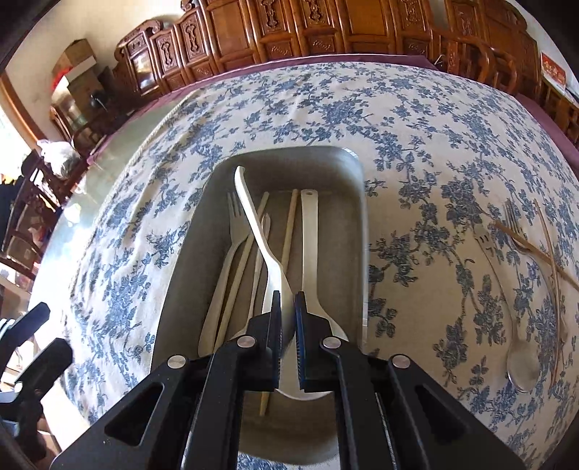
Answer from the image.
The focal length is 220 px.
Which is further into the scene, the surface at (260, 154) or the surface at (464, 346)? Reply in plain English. I think the surface at (260, 154).
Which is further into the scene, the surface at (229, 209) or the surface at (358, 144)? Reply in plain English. I think the surface at (358, 144).
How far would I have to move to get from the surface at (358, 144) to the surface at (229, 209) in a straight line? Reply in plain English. That's roughly 16.3 cm.
